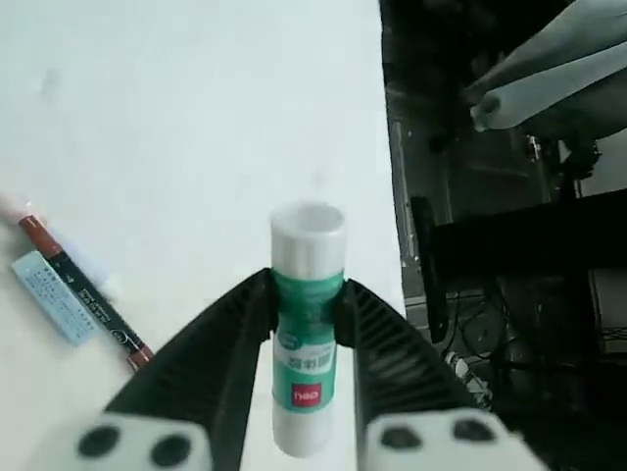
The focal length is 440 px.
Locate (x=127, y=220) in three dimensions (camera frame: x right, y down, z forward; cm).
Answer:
(-13.5, -1.1, 30.4)

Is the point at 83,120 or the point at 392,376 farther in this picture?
the point at 83,120

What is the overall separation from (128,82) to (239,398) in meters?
0.291

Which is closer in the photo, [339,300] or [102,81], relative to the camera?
[339,300]

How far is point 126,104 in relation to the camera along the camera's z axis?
31.6cm

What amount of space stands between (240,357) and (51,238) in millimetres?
228

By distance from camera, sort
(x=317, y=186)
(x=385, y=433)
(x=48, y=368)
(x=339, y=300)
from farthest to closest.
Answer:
(x=317, y=186), (x=48, y=368), (x=339, y=300), (x=385, y=433)

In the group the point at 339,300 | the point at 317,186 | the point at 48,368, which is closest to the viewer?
the point at 339,300

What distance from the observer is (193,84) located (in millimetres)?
350

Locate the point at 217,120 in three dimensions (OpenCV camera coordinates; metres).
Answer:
(-0.086, -0.094, 0.359)

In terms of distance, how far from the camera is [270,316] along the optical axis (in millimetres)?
135

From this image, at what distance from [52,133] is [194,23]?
0.485 feet

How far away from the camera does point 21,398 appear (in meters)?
0.253

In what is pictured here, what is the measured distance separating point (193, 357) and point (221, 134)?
28.4cm

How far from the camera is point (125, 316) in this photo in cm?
29.4

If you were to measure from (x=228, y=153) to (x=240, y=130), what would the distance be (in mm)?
25

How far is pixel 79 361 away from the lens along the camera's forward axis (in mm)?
274

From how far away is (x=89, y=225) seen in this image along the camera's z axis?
0.949 ft

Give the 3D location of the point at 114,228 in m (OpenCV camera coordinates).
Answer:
(-0.141, -0.005, 0.298)

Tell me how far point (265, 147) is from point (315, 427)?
27.4cm

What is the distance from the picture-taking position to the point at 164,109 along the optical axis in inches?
13.07

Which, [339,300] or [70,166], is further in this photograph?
[70,166]

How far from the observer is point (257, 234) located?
1.192 ft
